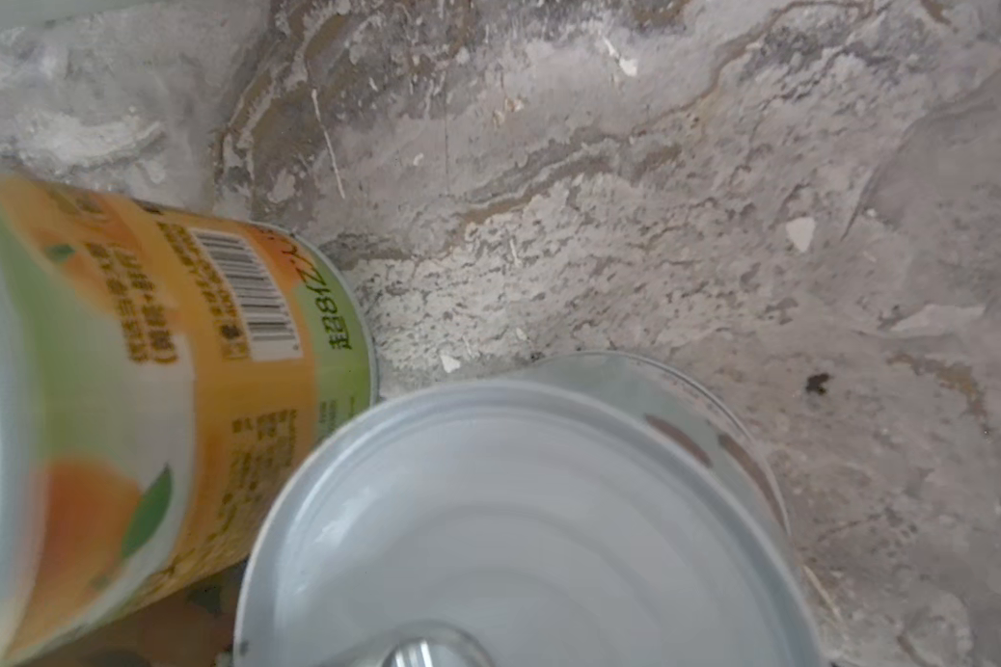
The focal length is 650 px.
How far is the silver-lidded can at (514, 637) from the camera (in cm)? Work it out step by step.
Real span ≈ 7.2 cm
Edges: (237, 637), (814, 637)
Span in the image = 814 - 237 = 577 px
Distance = focal length * real span / span in the image = 650 * 7.2 / 577 = 8.1 cm
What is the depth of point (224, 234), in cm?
12.6
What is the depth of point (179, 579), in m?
0.115
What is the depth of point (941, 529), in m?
0.116
